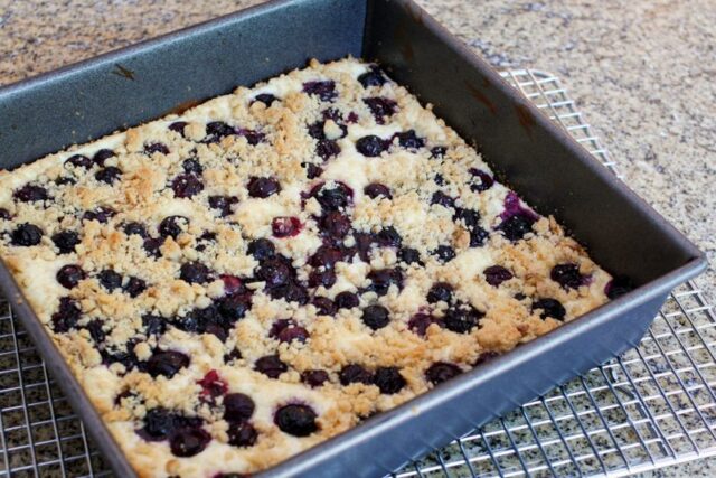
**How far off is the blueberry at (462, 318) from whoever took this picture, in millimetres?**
About 544 millimetres.

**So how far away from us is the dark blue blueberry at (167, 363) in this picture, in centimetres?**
51.6 centimetres or so.

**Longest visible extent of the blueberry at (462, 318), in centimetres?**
Maybe 1.5 centimetres.

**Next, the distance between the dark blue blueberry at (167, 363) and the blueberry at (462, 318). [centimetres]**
That's roughly 11.0 centimetres.

